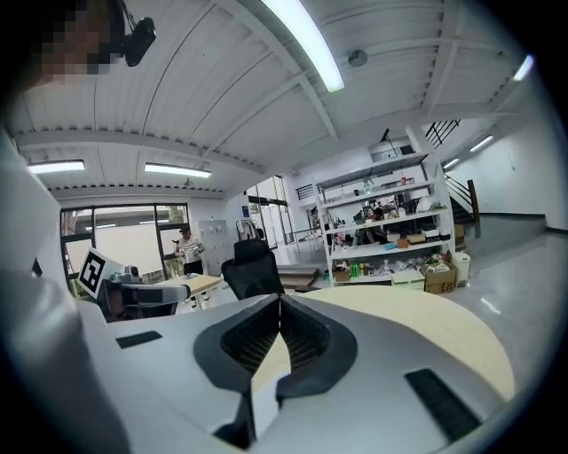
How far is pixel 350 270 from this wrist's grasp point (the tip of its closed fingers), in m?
2.194

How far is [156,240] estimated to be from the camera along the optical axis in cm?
275.8

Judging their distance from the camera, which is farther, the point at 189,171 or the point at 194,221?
the point at 194,221

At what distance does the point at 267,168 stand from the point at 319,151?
133.0cm

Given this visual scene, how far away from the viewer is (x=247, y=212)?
4930 mm

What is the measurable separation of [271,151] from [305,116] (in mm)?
1057

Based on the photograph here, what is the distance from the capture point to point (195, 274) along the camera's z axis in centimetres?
176.4

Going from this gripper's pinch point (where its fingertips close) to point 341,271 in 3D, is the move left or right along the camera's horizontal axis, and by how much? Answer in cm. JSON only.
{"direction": "right", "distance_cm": 93.3}

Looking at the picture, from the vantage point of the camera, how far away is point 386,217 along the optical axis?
5.741 ft

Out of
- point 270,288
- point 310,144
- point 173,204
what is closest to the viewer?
point 270,288

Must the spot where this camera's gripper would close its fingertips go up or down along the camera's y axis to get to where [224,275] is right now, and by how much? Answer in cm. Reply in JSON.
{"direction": "down", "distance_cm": 27.0}

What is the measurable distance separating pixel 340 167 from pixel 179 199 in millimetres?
7454

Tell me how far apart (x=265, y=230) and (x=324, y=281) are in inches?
127.29

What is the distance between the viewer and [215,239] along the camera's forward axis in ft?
11.416

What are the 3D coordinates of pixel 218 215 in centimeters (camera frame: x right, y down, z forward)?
(-207.3, -52.1, 420.5)

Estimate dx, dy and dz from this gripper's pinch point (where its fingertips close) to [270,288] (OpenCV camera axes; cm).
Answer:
(-8.6, 44.6, 98.9)

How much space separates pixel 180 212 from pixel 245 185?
208.9cm

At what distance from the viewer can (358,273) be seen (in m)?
1.932

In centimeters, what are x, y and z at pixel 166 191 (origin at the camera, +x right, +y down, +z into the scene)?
(-300.5, -101.8, 280.7)

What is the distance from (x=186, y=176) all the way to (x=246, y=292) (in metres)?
3.197

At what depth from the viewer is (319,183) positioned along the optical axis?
2.079m

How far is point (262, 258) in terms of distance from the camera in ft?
3.828

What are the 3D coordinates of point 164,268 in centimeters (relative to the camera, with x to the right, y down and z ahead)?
(-305.8, 98.8, 279.5)

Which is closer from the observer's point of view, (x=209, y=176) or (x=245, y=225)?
(x=209, y=176)

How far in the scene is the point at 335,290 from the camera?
73.9cm

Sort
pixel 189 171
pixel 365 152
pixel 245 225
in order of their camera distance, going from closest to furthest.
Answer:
pixel 189 171
pixel 245 225
pixel 365 152

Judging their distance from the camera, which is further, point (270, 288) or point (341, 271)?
point (341, 271)
